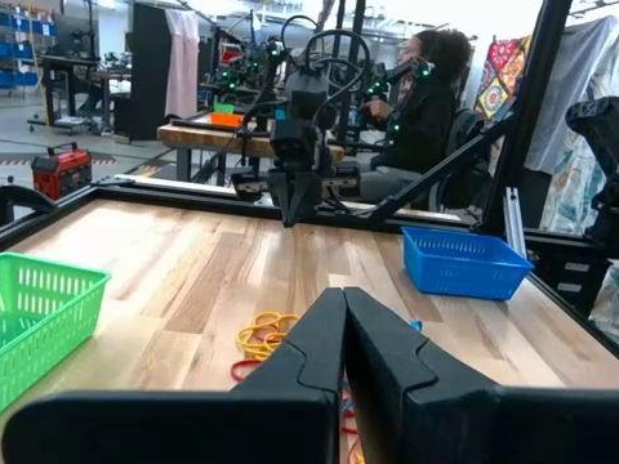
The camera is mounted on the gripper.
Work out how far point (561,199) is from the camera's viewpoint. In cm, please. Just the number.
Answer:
309.5
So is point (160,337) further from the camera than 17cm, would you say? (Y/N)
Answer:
Y
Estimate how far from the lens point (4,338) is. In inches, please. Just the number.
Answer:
14.4
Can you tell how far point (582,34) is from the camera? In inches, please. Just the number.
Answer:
122.7
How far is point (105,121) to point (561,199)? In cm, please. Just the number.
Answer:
535.9
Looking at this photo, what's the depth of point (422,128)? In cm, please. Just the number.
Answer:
203.1
